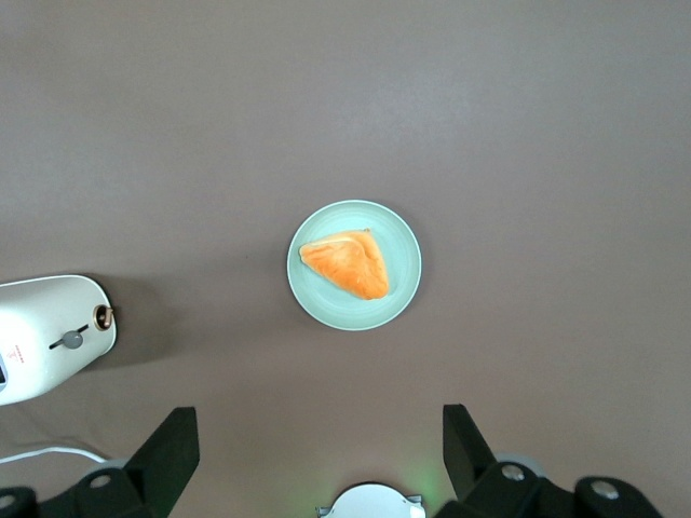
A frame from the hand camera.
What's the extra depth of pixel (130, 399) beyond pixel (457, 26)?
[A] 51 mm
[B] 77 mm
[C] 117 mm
C
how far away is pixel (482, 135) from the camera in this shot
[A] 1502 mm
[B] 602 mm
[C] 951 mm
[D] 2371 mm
B
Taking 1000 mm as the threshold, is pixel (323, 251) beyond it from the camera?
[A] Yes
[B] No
B
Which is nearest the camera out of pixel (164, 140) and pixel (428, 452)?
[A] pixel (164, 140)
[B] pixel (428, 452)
A
